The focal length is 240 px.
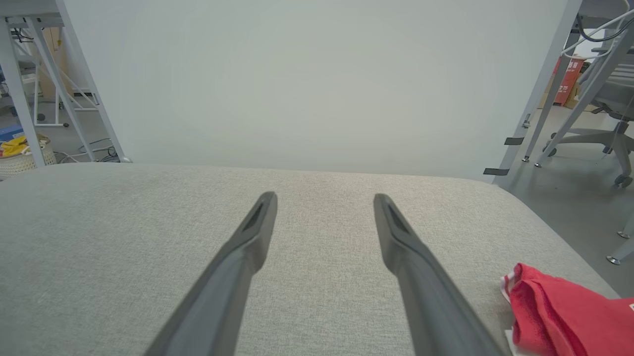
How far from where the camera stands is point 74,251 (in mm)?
294

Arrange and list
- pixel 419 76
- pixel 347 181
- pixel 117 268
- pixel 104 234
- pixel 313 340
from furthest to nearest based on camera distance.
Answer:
pixel 419 76, pixel 347 181, pixel 104 234, pixel 117 268, pixel 313 340

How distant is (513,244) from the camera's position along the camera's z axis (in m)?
0.327

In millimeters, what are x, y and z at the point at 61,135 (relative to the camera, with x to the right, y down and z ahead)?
(-1891, -300, 1725)

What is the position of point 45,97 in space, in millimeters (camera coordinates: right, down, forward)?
(-2623, -766, 2213)

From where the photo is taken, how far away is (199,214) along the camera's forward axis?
0.358 meters

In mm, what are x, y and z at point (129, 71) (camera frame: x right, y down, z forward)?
(-513, -287, 653)

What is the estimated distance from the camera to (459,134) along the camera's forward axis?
63.0cm

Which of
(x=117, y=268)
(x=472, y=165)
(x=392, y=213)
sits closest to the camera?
(x=392, y=213)

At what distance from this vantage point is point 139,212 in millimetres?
360

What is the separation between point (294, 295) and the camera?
252mm

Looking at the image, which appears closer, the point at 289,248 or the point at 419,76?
the point at 289,248

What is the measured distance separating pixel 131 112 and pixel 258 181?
563 millimetres

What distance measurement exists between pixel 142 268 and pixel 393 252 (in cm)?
31.0

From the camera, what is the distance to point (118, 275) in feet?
0.879

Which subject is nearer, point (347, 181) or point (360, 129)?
point (347, 181)

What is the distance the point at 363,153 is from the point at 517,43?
41.8cm

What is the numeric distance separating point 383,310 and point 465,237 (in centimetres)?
17.4

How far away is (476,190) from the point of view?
46.0 centimetres

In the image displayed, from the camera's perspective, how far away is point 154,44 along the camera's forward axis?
1.988ft

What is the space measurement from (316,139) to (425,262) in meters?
0.629

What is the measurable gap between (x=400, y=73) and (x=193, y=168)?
51.2 centimetres

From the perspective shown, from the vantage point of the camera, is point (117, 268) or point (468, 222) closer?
point (117, 268)
